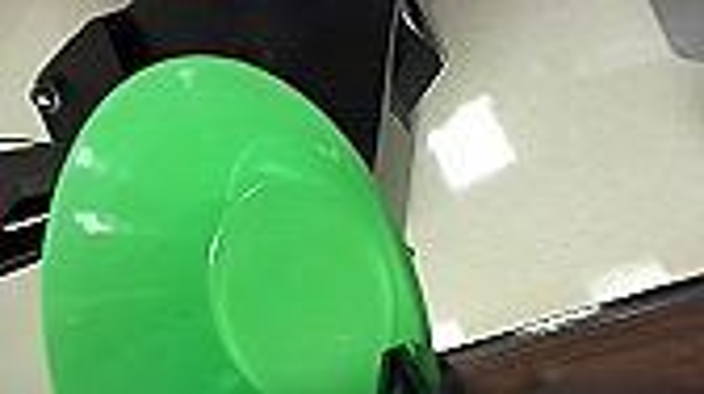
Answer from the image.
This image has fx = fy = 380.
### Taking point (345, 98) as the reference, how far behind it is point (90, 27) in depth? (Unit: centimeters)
12.5 cm

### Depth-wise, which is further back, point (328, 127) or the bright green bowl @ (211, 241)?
The bright green bowl @ (211, 241)

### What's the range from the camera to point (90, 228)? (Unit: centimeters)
18.1 cm

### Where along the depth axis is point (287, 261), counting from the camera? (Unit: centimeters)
17.8 cm

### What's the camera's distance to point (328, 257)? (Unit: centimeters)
16.9 cm

